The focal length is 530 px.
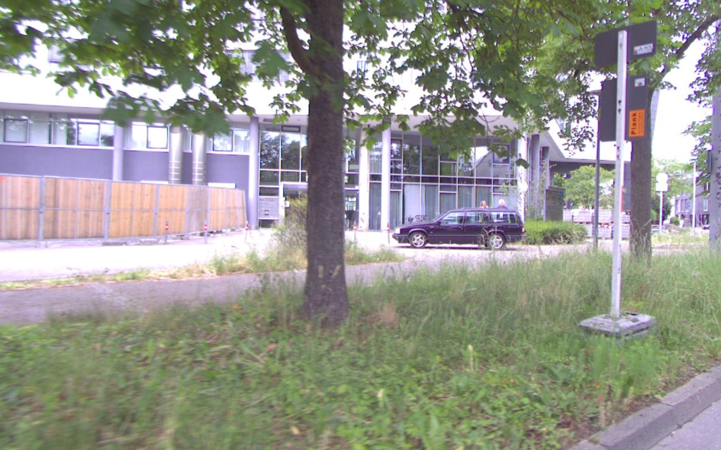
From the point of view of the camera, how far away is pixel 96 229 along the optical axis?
1818cm

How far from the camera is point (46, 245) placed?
675 inches

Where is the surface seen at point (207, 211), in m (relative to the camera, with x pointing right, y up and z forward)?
(-6.88, 0.59, 23.91)

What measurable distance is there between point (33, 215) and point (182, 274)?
33.0ft

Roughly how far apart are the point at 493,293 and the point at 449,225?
12193 mm

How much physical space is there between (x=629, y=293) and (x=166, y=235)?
59.6 feet

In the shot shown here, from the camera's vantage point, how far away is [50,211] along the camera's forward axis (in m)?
17.2

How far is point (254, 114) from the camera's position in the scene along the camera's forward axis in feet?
21.2

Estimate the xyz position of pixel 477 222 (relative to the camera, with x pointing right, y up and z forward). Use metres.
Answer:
(4.45, 0.12, 20.07)

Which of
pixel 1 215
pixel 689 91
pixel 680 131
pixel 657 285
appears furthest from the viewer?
pixel 680 131

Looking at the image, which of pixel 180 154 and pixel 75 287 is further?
pixel 180 154

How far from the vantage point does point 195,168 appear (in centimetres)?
3041

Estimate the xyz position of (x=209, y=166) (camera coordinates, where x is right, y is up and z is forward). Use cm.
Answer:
(-902, 338, 3163)

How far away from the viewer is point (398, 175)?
110 feet

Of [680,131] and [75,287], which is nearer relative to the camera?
[75,287]

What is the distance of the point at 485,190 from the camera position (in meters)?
35.1

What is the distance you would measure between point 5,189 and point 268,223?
2783cm

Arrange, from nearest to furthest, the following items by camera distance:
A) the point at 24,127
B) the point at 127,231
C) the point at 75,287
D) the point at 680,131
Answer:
the point at 75,287 < the point at 127,231 < the point at 24,127 < the point at 680,131

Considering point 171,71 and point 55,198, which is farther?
point 55,198

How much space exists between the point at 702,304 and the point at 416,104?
165 inches

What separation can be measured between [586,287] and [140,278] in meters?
7.14

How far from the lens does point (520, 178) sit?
2384 centimetres

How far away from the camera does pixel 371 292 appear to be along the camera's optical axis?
6732mm
